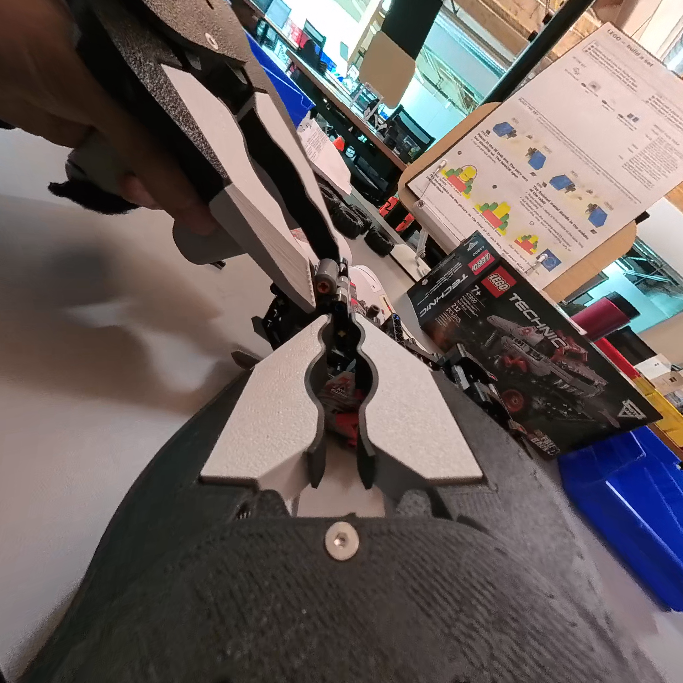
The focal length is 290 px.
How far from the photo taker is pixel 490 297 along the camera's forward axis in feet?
1.239

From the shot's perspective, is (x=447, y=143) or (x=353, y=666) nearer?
(x=353, y=666)

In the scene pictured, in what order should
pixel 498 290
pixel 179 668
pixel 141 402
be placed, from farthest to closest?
pixel 498 290, pixel 141 402, pixel 179 668

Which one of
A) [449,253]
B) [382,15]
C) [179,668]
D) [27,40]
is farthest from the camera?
[382,15]

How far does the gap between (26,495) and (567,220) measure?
0.642 metres

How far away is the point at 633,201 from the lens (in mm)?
443

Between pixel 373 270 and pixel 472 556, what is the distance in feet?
1.461

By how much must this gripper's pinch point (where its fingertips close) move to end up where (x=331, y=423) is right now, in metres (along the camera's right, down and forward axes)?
(-0.007, 0.069, 0.039)

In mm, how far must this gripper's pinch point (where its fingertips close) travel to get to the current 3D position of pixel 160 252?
154

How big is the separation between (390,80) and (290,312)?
6.955 feet

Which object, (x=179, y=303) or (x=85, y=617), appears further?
(x=179, y=303)

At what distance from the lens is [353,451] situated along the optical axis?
207mm

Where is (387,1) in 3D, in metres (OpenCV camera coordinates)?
(0.722, -5.336, 4.494)

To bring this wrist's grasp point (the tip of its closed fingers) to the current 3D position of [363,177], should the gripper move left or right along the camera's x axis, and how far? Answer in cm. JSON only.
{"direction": "right", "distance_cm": 18.4}

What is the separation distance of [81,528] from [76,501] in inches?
0.40

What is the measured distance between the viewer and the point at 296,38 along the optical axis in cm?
394.7

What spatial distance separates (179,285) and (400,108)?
2.717 m

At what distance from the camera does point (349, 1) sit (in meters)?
4.210

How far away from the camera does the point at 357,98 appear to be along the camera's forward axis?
2.048 metres

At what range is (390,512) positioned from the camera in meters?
0.183

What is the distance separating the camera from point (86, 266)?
16.9 centimetres

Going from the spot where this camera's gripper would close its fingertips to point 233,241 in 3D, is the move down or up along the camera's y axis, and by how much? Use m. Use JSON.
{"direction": "up", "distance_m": 0.032}

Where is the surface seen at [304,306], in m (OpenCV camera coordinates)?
(-0.018, -0.017, 0.141)

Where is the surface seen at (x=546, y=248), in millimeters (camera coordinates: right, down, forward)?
(330, -150, 461)

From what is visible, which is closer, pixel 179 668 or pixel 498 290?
pixel 179 668

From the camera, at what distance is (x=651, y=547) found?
34.0 cm

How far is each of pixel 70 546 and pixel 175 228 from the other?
0.134m
